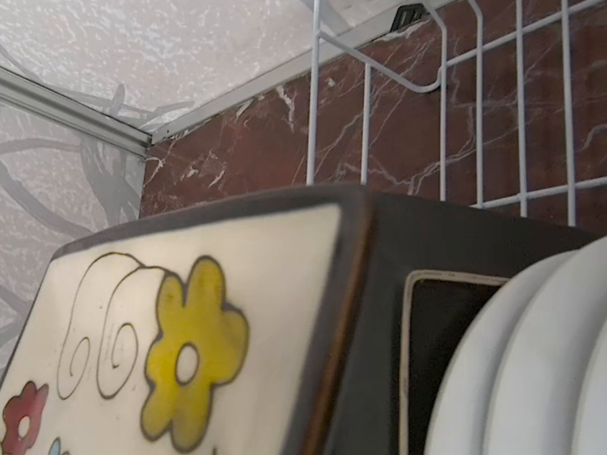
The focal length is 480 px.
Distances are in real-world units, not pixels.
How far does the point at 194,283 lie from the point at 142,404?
3.9 cm

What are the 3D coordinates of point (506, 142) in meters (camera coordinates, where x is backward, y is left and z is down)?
(-0.397, -0.138, -0.053)

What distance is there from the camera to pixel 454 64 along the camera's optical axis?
435mm

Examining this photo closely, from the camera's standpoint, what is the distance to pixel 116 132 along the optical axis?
746 millimetres

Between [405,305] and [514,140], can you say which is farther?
[514,140]

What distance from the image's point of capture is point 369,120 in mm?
480

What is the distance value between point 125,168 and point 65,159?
0.105m

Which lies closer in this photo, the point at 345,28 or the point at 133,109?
the point at 345,28

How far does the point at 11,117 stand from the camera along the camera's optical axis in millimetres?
643

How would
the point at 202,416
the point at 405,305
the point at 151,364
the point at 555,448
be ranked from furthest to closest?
the point at 405,305 > the point at 555,448 > the point at 151,364 > the point at 202,416

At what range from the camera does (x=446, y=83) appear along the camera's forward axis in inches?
17.30

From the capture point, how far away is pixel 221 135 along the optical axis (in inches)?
24.76

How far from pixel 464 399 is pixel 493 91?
28.5 cm

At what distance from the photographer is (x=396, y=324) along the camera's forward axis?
195mm

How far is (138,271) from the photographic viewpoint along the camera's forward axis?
178 millimetres

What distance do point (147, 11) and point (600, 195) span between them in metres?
0.442

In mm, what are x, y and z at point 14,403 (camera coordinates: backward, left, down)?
(-203, 139, 80)

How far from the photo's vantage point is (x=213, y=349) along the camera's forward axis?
130 millimetres

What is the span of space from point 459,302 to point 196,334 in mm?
114

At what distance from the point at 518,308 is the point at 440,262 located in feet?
0.101

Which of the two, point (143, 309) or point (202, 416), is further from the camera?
point (143, 309)

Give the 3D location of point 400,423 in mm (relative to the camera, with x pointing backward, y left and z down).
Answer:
(-185, -34, 69)

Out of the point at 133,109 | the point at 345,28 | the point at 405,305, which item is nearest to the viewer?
the point at 405,305
